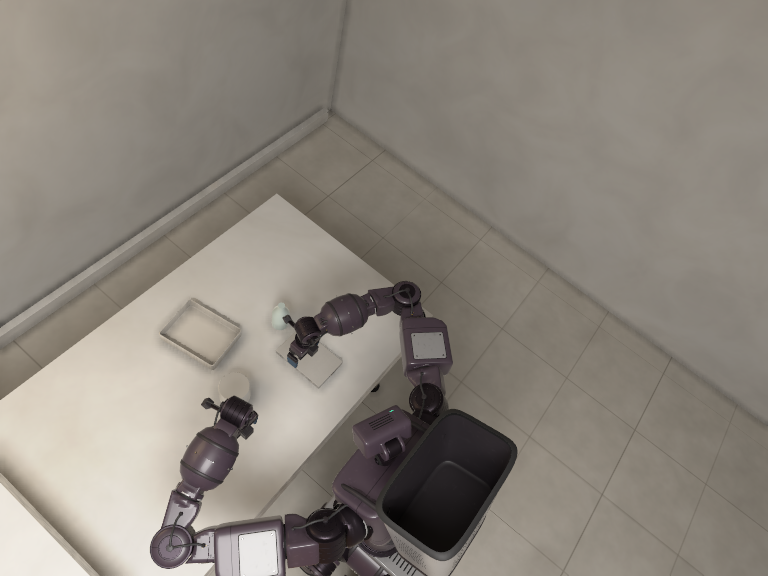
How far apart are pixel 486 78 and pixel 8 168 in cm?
225.8

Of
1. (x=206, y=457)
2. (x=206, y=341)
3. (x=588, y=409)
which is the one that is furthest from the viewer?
(x=588, y=409)

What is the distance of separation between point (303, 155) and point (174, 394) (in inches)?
82.32

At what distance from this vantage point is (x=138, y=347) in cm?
206.4

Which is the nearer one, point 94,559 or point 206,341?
point 94,559

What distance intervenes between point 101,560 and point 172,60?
6.497 ft

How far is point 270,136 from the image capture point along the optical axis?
11.566 feet

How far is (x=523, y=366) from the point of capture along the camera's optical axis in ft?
10.44

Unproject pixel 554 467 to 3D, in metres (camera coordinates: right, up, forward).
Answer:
(0.881, -0.928, 2.908)

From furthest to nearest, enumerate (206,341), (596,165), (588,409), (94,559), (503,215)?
(503,215) > (588,409) > (596,165) > (206,341) > (94,559)

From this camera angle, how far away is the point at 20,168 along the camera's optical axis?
219.1 cm

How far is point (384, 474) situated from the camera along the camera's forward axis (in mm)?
1501

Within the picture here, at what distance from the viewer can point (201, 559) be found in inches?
53.98

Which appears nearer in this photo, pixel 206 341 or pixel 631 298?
pixel 206 341

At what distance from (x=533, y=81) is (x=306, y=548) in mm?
2423

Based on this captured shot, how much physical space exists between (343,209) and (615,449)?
207.8cm

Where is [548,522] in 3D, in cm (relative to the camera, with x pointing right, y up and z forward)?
(80.6, -114.9, 275.6)

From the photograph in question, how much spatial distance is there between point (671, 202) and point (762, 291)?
0.63m

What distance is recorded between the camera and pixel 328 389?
2125mm

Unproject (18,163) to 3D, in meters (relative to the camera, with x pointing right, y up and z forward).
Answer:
(-1.409, 0.480, 2.169)

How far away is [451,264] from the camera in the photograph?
3.45 m

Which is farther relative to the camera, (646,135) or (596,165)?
(596,165)

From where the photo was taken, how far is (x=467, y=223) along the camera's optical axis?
3.65 metres
